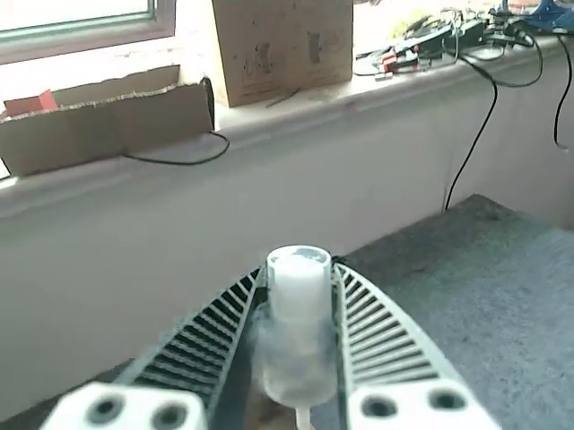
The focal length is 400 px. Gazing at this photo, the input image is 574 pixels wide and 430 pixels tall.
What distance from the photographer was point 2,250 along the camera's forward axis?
38.3 cm

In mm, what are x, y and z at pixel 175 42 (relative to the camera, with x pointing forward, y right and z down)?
(825, -226, -349)

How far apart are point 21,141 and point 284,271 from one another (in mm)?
319

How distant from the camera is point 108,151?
0.364 m

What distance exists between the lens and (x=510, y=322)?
0.489m

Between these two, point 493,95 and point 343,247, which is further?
point 493,95

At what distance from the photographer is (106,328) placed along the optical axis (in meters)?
0.470

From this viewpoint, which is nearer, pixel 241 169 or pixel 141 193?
pixel 141 193

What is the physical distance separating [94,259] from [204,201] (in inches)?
5.22

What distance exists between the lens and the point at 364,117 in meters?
0.555

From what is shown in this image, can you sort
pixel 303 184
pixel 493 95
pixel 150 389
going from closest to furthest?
pixel 150 389
pixel 303 184
pixel 493 95

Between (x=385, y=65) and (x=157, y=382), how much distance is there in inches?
22.52

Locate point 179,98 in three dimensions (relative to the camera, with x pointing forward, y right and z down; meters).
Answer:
(0.360, -0.095, -0.102)

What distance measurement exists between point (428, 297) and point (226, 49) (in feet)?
1.321

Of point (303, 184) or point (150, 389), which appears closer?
point (150, 389)

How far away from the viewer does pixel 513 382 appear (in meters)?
0.418

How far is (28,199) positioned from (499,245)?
0.621m

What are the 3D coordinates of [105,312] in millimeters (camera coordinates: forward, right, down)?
(462, -206, 111)

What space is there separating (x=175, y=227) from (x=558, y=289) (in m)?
0.492

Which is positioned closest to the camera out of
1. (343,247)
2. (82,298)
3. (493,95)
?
(82,298)

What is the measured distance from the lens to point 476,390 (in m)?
0.416

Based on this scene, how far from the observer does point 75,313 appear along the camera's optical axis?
444 mm

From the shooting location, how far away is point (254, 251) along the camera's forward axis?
54.3cm
